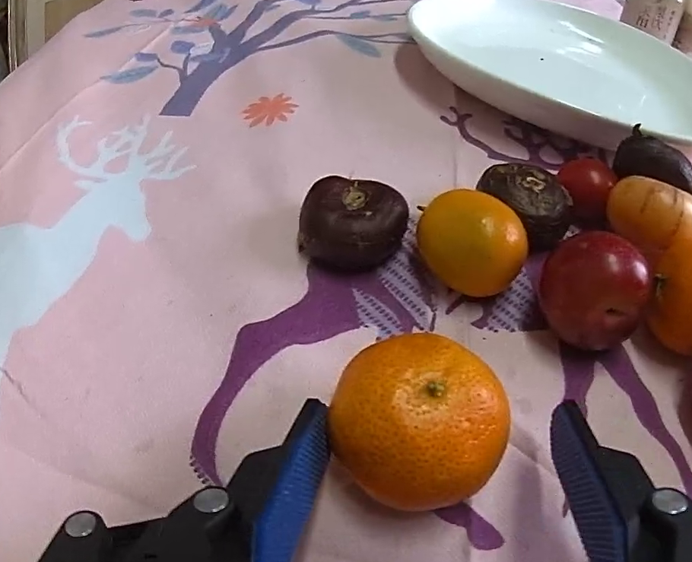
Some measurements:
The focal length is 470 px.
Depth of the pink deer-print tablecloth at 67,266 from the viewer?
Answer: The depth is 7.0 in.
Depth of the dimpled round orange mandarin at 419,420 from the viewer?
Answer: The depth is 4.0 in.
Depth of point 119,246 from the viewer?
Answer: The depth is 7.5 in.
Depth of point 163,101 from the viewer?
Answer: The depth is 10.8 in.
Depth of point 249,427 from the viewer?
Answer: The depth is 5.4 in.
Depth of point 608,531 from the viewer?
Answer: The depth is 2.6 in.
